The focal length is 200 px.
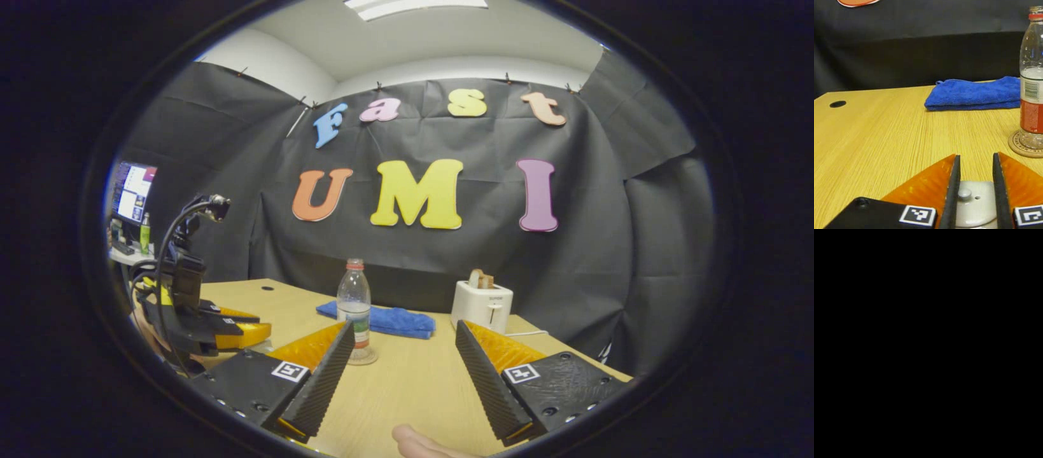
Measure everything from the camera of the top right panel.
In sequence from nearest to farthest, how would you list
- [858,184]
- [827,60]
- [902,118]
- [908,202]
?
[908,202]
[858,184]
[902,118]
[827,60]

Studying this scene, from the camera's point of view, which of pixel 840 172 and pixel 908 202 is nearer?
pixel 908 202

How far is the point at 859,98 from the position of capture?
557mm

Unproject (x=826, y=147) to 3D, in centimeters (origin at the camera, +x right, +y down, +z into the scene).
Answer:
(-18.3, 7.3, 31.0)

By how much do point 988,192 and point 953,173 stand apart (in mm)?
26

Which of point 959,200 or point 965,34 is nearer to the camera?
point 959,200

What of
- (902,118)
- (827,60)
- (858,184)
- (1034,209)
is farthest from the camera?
(827,60)

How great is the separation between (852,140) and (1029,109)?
0.956 ft

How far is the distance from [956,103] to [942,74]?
214 millimetres

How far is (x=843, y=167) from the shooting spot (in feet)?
0.846

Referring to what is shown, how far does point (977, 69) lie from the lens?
0.559 m

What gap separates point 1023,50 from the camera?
0.194m

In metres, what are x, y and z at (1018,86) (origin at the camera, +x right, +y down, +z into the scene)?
(0.209, -0.071, 0.412)

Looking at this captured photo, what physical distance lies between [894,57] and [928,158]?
0.425m

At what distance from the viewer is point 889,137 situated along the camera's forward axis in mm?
337

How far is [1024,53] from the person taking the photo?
0.193m

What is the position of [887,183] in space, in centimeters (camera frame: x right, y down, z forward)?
(-5.5, 9.8, 22.7)

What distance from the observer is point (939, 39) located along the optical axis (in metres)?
0.527

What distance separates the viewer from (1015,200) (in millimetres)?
83

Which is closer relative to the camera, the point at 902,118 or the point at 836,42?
the point at 902,118

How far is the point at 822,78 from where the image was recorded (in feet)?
2.246

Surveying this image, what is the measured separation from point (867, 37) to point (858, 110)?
0.905 ft

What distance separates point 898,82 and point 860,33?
0.740ft
